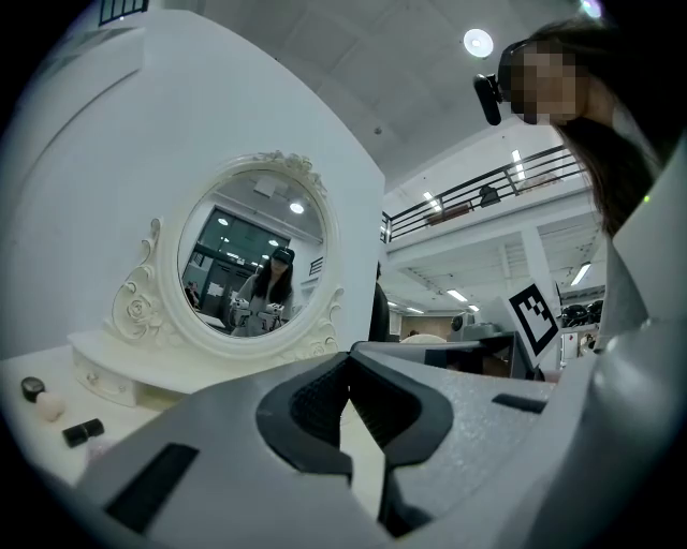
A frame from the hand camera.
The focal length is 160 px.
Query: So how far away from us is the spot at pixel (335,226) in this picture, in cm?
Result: Approximately 59.9 centimetres
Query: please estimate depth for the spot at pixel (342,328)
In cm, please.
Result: Approximately 55.5 centimetres
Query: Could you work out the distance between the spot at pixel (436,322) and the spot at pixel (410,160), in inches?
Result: Approximately 202.2 inches
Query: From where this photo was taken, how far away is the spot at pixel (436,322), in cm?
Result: Approximately 506.6 centimetres
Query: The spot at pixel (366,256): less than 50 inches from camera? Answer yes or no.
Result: Yes
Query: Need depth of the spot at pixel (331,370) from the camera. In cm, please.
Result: Approximately 8.3 centimetres
